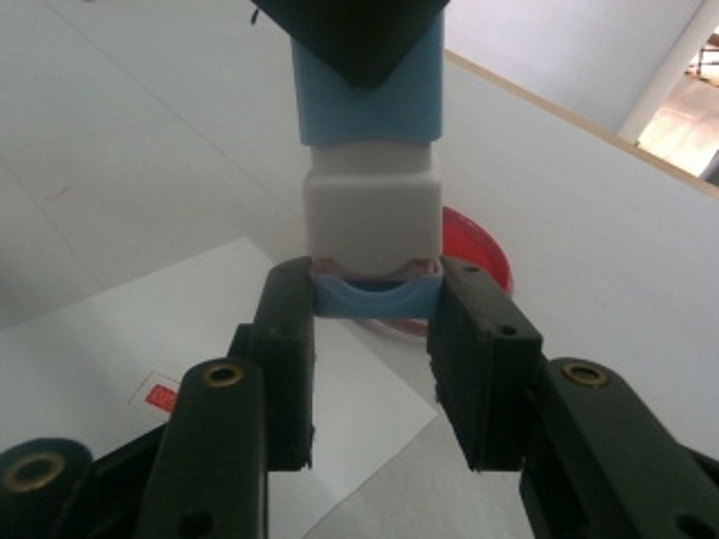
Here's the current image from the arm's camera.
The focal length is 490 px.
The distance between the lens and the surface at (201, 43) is 34 centimetres.
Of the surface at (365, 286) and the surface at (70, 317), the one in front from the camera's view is the surface at (365, 286).
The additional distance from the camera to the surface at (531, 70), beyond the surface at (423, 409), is 143 centimetres.
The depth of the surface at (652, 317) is 24 centimetres.
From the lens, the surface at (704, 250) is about 30 centimetres away.
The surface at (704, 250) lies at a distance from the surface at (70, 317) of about 34 centimetres.
